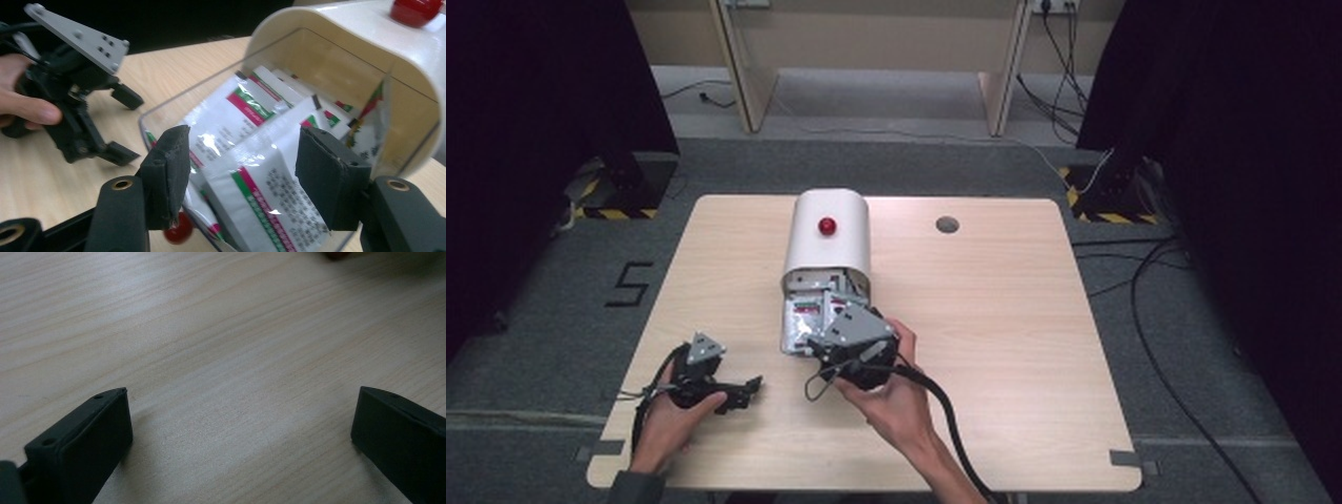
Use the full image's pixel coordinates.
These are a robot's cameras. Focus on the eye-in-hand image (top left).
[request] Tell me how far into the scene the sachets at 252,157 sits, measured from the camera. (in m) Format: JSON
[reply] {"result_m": 0.106}
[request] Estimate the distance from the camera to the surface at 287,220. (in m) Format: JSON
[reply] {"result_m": 0.103}
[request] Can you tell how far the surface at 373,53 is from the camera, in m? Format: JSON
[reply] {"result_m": 0.166}
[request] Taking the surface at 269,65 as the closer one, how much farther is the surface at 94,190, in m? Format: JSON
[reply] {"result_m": 0.043}
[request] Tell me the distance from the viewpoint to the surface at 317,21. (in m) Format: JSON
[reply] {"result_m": 0.178}
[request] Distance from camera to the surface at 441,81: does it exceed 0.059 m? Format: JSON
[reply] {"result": true}
